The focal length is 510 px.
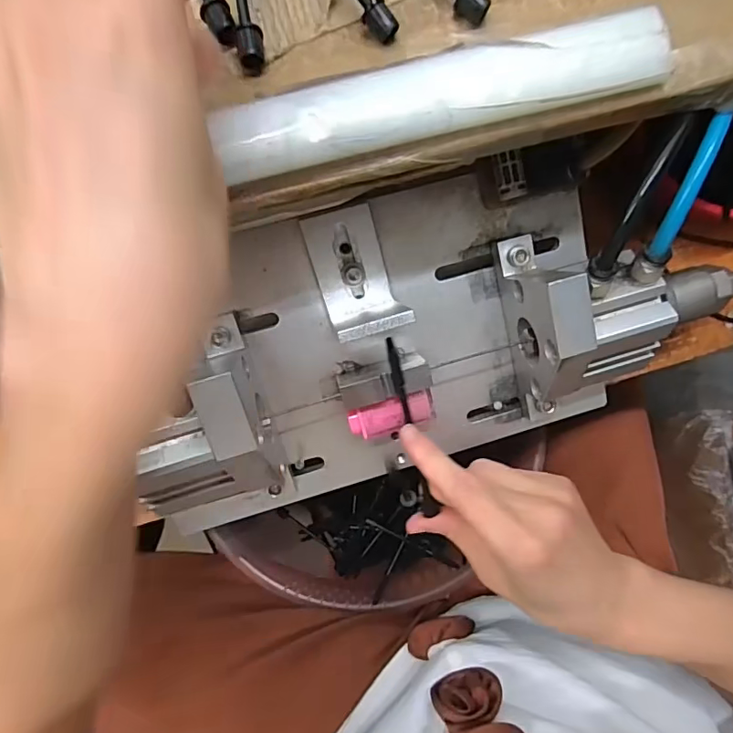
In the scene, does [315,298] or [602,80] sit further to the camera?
[315,298]

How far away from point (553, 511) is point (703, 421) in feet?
1.663

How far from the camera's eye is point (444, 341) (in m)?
0.302

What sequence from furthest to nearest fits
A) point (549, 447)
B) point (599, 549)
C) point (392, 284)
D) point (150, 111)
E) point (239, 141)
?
point (549, 447) > point (392, 284) > point (599, 549) > point (239, 141) > point (150, 111)

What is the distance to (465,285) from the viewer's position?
0.970ft

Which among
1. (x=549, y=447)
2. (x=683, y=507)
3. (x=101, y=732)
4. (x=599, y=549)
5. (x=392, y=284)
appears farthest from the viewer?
(x=683, y=507)

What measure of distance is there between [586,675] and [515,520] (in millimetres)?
202

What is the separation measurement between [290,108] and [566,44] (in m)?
0.104

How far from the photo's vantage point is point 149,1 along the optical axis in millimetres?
127

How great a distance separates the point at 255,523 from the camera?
2.227 ft

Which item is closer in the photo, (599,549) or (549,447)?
(599,549)

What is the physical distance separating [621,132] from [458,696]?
341 millimetres

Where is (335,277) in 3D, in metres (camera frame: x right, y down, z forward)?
(-0.015, -0.048, 0.282)

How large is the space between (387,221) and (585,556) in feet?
0.651

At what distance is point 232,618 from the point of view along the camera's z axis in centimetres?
45.7

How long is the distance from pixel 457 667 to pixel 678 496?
430 millimetres

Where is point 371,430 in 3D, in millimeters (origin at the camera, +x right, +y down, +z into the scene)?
(4, 36, 284)

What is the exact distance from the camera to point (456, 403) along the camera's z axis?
0.312 m

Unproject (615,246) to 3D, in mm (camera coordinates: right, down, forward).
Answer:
(113, -54, 227)

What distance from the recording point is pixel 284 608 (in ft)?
1.557

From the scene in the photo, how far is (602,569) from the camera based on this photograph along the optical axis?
246 millimetres

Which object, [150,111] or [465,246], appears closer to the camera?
[150,111]

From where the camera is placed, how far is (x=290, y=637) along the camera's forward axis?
1.442ft
